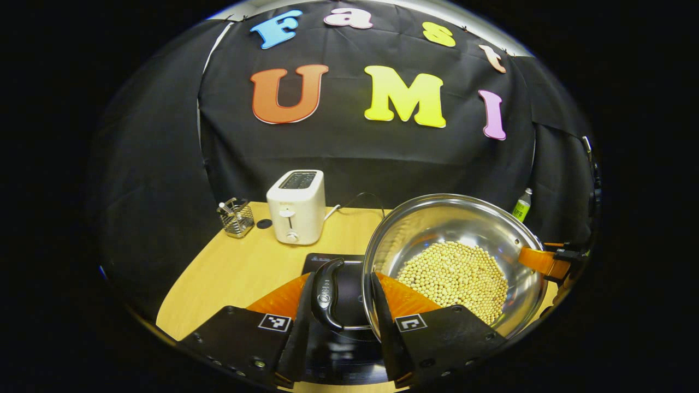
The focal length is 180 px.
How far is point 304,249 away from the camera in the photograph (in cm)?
41.0

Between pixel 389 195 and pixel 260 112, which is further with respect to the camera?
pixel 389 195

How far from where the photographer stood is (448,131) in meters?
0.584

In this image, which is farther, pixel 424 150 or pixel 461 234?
pixel 424 150

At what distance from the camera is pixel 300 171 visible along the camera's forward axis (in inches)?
20.52

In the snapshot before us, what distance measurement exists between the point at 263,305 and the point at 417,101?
0.754m

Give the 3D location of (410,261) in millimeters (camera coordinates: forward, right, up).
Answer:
(202, 81, -92)

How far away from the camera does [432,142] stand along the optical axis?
0.605 meters

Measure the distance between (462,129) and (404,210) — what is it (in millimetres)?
661

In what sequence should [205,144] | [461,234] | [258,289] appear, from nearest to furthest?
[461,234], [258,289], [205,144]

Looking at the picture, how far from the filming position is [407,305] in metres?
0.077

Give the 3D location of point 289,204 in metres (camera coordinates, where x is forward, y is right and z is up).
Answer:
(0.363, -0.127, -0.013)

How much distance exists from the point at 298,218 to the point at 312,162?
1.032ft

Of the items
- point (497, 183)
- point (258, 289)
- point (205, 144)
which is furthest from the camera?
point (497, 183)

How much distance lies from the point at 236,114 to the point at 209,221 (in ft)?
1.719

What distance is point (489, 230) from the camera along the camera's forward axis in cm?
20.1

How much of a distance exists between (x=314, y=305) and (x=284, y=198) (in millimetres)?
298

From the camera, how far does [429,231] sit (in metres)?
0.221

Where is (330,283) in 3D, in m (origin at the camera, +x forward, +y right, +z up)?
(0.117, -0.013, -0.071)

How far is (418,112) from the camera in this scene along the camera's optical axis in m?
0.564

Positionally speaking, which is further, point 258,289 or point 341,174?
point 341,174

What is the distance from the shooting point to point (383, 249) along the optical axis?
6.92 inches

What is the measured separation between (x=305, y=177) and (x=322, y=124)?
251 millimetres
